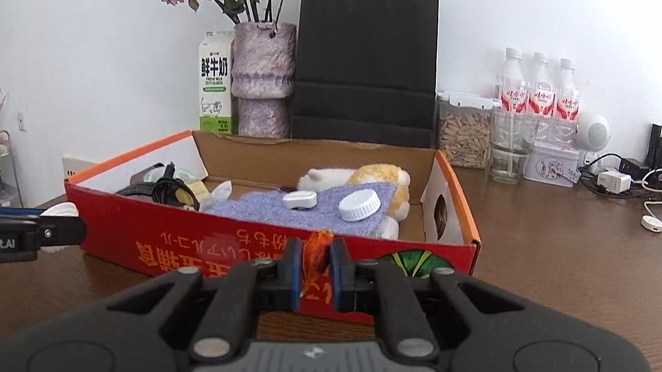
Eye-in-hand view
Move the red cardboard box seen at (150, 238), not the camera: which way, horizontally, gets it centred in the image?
Right

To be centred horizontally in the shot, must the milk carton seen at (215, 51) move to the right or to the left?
Right

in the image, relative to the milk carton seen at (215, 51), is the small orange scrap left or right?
Right

